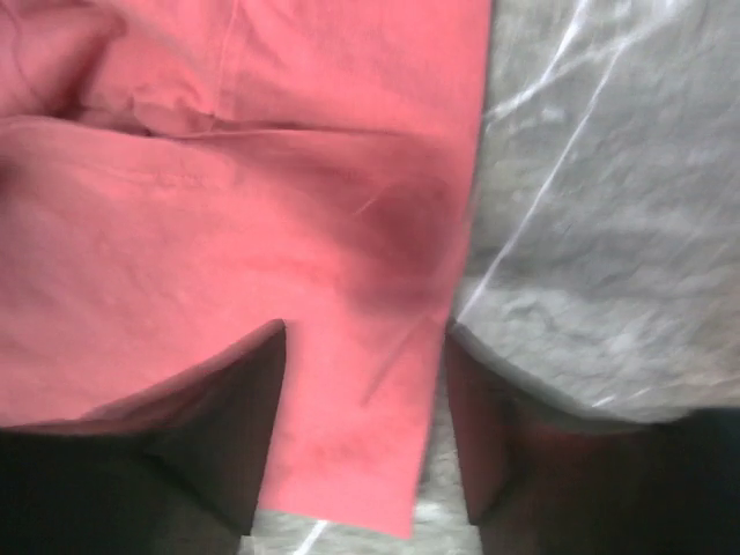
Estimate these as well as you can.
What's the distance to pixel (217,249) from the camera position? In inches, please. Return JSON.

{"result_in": 7.7}

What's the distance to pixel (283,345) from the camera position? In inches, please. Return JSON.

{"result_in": 5.7}

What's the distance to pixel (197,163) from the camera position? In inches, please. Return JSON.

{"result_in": 6.8}

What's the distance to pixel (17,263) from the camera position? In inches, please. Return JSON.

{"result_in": 8.2}

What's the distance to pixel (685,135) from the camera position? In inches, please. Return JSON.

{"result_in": 6.8}

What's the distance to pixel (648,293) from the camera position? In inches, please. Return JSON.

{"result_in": 7.7}

